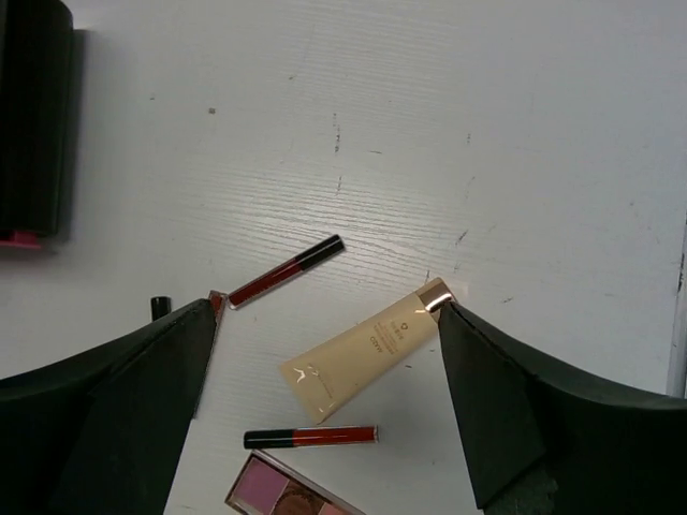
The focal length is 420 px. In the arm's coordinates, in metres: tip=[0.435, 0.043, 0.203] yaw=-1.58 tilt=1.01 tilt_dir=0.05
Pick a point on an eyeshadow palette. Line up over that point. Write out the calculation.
Eyeshadow palette: at (268, 488)
Spot straight below the gripper: (356, 313)
Error right in the image ≈ -0.069 m
Error up in the image ≈ -0.137 m
Image right, in the arm's axes = (cos(yaw), sin(yaw)) = (cos(-1.58), sin(-1.58)) = (-0.009, -1.000)
Image up, in the arm's axes = (-sin(yaw), cos(yaw)) = (1.000, -0.009)
Move = error right * image right + error up * image up = -0.069 * (-0.009, -1.000) + (-0.137) * (1.000, -0.009) = (-0.136, 0.070) m
New position = tip + move = (0.435, 0.043) + (-0.136, 0.070) = (0.299, 0.113) m
Distance to move = sqrt((-0.136)^2 + 0.070^2) = 0.153 m
Lined up before moving (within 0.02 m)? 0.153 >= 0.02, so no
